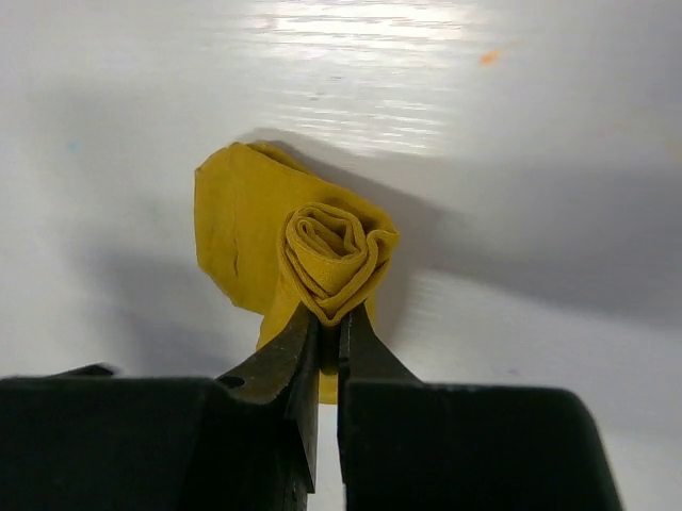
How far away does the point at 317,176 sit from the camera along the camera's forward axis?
0.17m

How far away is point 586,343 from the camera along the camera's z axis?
151 mm

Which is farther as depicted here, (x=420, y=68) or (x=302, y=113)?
(x=302, y=113)

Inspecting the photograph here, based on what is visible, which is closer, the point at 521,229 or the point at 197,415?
the point at 197,415

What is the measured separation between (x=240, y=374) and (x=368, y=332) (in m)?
0.04

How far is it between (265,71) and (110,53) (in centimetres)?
8.0

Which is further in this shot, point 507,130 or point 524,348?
point 524,348

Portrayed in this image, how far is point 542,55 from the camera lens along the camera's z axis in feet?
0.39

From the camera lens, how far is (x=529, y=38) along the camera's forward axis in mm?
120

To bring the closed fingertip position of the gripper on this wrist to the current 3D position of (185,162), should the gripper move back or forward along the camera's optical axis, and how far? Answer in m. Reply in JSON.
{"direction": "forward", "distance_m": 0.042}

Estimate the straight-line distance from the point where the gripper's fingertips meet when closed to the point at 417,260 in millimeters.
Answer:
39

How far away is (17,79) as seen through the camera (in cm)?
21.3

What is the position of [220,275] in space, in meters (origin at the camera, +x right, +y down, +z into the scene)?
(-0.059, 0.010, 0.191)

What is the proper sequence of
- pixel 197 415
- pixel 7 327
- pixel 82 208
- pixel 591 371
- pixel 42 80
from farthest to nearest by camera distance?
pixel 7 327, pixel 82 208, pixel 42 80, pixel 591 371, pixel 197 415

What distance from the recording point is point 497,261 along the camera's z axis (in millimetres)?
152

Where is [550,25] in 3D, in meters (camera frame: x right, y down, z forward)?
(0.056, -0.064, 0.116)

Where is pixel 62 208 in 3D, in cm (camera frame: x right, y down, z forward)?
(-16.9, -2.7, 24.4)

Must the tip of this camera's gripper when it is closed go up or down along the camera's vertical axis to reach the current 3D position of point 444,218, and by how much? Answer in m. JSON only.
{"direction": "up", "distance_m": 0.031}

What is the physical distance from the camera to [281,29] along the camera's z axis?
147 millimetres

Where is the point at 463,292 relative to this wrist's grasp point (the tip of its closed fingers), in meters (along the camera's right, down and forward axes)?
(0.049, -0.003, 0.013)

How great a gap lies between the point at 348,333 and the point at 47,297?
0.29 meters

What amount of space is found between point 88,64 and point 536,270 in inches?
8.33

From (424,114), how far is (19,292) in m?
0.33

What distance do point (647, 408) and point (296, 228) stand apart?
14.3 centimetres

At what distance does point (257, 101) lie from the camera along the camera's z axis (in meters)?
0.16

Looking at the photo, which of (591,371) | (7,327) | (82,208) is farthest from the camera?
(7,327)

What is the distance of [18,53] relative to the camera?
0.20m
